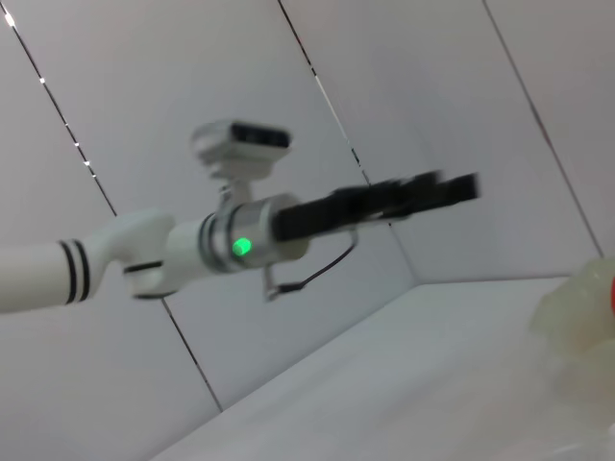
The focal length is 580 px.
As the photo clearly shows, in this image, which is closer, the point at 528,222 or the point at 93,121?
the point at 528,222

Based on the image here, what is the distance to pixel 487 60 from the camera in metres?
0.669

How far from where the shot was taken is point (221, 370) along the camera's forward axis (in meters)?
0.905

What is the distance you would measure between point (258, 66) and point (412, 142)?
28.6cm

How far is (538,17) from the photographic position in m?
0.589

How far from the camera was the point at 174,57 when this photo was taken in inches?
35.27

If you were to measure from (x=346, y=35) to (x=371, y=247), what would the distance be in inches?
13.85

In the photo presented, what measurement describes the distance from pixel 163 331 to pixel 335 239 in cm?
31.5

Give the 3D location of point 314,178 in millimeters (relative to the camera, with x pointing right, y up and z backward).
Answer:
(1, 91, -974)

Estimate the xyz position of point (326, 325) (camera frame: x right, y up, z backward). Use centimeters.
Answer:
(2.0, -15.6, -97.1)

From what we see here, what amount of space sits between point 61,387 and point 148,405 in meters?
0.123

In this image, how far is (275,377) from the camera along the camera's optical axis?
92.3 centimetres

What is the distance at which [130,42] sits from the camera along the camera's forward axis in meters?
0.873

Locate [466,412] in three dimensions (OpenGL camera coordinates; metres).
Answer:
(0.138, -0.164, -0.532)

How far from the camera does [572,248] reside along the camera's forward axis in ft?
2.292

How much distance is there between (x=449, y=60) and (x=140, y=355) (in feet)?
1.948

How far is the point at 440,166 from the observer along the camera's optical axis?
2.711ft

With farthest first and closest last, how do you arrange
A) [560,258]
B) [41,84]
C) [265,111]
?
[265,111]
[41,84]
[560,258]

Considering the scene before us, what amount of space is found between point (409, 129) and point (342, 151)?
0.175 m

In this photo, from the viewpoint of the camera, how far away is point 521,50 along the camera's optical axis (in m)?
0.625

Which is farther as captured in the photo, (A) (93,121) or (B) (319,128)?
(B) (319,128)

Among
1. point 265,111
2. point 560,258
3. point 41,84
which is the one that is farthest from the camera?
point 265,111

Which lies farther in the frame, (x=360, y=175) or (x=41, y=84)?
(x=360, y=175)
